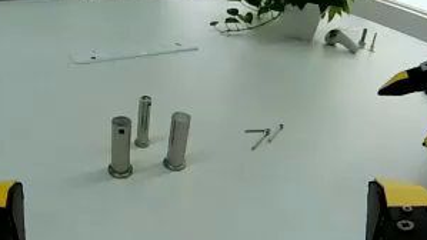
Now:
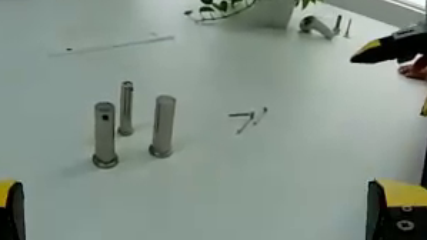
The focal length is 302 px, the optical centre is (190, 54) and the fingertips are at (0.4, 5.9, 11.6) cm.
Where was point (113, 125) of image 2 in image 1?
[129, 138]
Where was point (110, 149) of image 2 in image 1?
[125, 160]
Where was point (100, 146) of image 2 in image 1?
[115, 157]
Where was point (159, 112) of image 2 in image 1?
[174, 127]
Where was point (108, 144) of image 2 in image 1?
[123, 156]
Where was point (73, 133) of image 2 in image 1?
[88, 142]
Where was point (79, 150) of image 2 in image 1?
[94, 160]
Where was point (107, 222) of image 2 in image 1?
[118, 229]
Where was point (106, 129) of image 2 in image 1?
[122, 142]
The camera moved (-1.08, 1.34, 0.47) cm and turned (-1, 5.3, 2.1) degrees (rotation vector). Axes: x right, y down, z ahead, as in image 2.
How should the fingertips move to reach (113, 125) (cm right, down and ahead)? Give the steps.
Match in image 1: (129, 138)
Lens distortion: too large to triangulate
Estimated depth ≈ 26.7 cm
Right of the camera ≈ -7.1 cm
Down from the camera ≈ 6.5 cm
Offset = (right, down, depth) - fingertips = (-7.1, 6.5, 26.7) - (0.4, 5.9, 11.6) = (-7.5, 0.6, 15.1) cm
If I closed now, would that point be between the fingertips? no
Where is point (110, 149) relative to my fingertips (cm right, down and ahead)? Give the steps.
Match in image 1: (125, 160)
Lens distortion: too large to triangulate
Estimated depth ≈ 27.1 cm
Right of the camera ≈ -7.6 cm
Down from the camera ≈ 9.1 cm
Offset = (right, down, depth) - fingertips = (-7.6, 9.1, 27.1) - (0.4, 5.9, 11.6) = (-8.0, 3.2, 15.5) cm
If I closed now, would that point be between the fingertips? no
